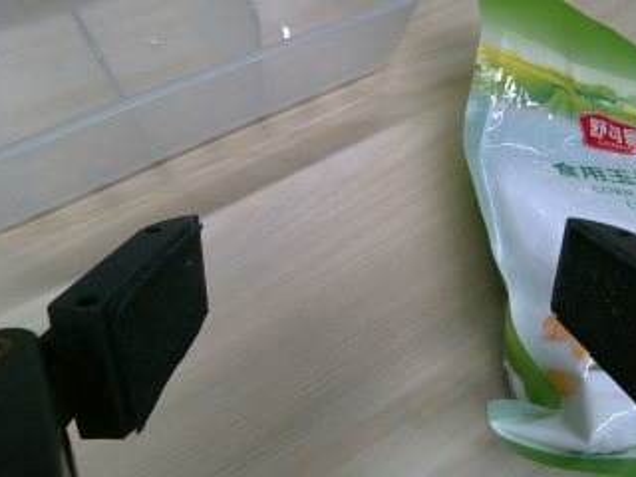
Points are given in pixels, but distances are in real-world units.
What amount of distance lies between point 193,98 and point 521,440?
0.168 m

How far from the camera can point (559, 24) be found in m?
0.194

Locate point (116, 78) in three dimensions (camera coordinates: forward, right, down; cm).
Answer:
(20.8, -9.4, -7.5)

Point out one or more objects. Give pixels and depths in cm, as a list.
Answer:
- pouch [615,187]: 17.2 cm

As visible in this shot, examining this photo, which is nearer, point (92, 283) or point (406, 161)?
point (92, 283)

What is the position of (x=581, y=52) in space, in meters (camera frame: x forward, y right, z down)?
(0.196, 0.126, -0.089)

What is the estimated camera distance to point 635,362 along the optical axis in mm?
74

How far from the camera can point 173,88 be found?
0.147 m

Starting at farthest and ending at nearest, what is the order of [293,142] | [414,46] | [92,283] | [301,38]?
1. [414,46]
2. [293,142]
3. [301,38]
4. [92,283]

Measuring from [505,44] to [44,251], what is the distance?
21.1 centimetres

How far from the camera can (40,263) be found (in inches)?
6.84

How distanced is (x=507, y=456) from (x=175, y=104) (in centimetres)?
17.9

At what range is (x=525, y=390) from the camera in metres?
0.154

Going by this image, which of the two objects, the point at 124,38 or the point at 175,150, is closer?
the point at 175,150

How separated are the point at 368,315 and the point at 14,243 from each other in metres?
0.142

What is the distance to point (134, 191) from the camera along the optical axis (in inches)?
7.39

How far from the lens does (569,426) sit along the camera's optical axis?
141 millimetres

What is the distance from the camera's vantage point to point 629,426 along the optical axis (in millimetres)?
137
